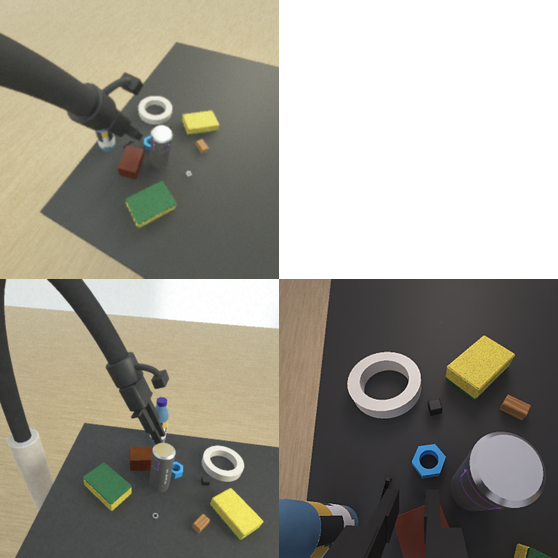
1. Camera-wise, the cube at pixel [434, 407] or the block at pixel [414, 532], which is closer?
block
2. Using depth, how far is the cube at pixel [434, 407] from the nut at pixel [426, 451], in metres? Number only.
0.067
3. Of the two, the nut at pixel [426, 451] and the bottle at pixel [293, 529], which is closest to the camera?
bottle
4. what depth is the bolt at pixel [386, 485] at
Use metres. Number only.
0.250
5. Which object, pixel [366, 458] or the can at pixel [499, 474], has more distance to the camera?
pixel [366, 458]
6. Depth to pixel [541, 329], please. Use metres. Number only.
0.376
